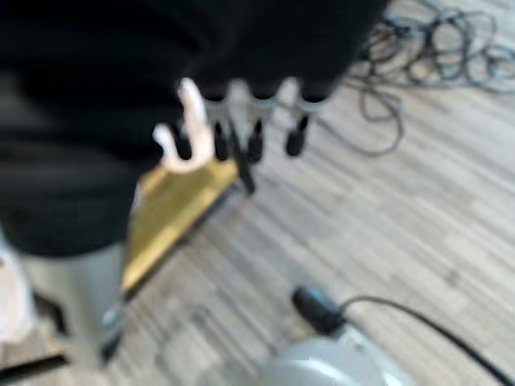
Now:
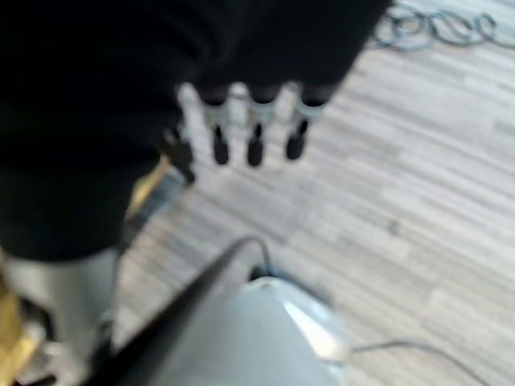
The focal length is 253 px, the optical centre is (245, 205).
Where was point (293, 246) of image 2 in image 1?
[342, 275]
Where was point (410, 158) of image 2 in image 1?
[484, 209]
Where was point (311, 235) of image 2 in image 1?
[362, 267]
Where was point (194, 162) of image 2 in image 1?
[255, 173]
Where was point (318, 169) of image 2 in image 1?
[380, 202]
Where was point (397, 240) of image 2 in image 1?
[453, 291]
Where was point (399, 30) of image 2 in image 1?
[493, 69]
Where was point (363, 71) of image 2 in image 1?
[446, 107]
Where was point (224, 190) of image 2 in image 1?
[281, 206]
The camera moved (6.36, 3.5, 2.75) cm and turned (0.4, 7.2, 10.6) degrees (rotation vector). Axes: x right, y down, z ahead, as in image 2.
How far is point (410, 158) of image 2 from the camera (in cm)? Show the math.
In image 1: (484, 209)
Lens distortion: small
Corrected for the turn = (484, 209) rotated by (-0.4, -7.2, -10.6) degrees = (427, 173)
Parallax in x = 427 - 410 = 17 px
Pixels from centre = 427 - 245 = 182 px
Depth = (focal length * move right - pixels from centre * move ahead) / parallax = (253 * 6.36 - 182 * 2.75) / 17 = (1609.08 - 500.5) / 17 = 1108.58 / 17 = 65.2 cm
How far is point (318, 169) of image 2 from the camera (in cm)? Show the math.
In image 1: (380, 202)
Lens distortion: small
Corrected for the turn = (380, 202) rotated by (-0.4, -7.2, -10.6) degrees = (339, 183)
Parallax in x = 339 - 318 = 21 px
Pixels from centre = 339 - 245 = 94 px
Depth = (focal length * move right - pixels from centre * move ahead) / parallax = (253 * 6.36 - 94 * 2.75) / 21 = (1609.08 - 258.5) / 21 = 1350.58 / 21 = 64.3 cm
